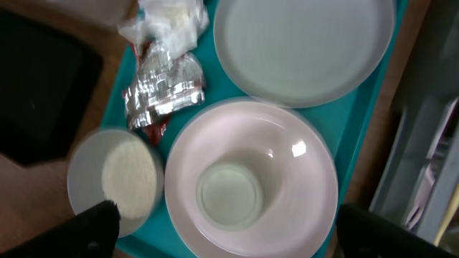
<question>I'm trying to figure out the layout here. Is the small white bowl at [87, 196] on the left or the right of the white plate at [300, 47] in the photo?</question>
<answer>Left.</answer>
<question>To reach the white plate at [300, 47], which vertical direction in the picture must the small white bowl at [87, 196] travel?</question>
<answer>Up.</answer>
